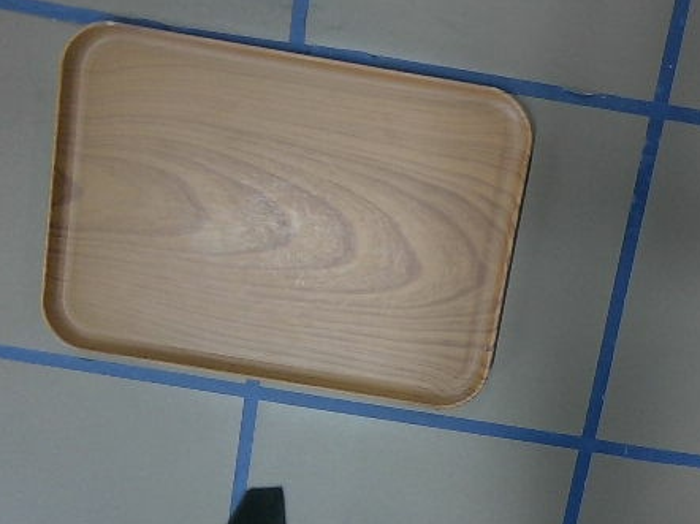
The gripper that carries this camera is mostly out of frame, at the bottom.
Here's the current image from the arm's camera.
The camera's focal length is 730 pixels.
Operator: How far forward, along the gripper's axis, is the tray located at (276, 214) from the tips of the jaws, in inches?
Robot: approx. 13.6 inches
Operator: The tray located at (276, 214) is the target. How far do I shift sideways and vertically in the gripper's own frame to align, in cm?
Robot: 13.2 centimetres left, then 3.6 centimetres up
